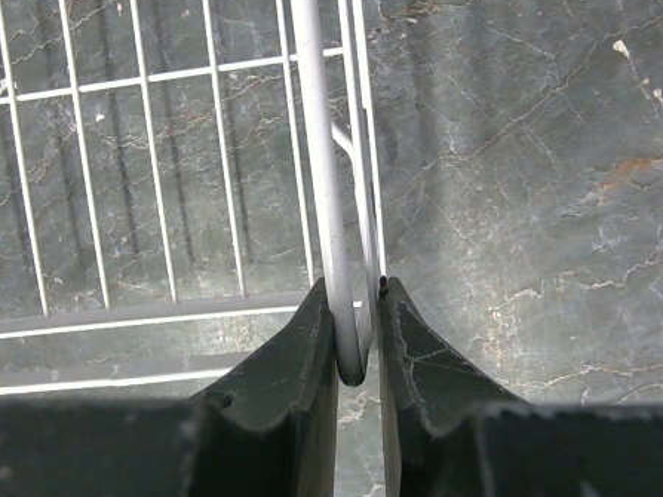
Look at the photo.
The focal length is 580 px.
Let me check the distance from the point at (x=175, y=344) to the point at (x=74, y=221). Measure in mm. Leave out the unit.
73
Now find how far the point at (x=473, y=11) is from the point at (x=110, y=92). Measure in mm. Leave out the unit.
161
Give an estimate of the distance between the point at (x=0, y=279) and the point at (x=629, y=18). Measure in mm. Leave out the unit.
302
If I'm looking through this camera, how far away is the point at (x=0, y=279) (mm)? Leave out the unit.
281
How far off is the point at (x=175, y=344) from whoever took this picture (mm)? Leave out the unit.
273
Can you tell how far the point at (x=629, y=18) is from the camera (mm)? Leave out the unit.
223
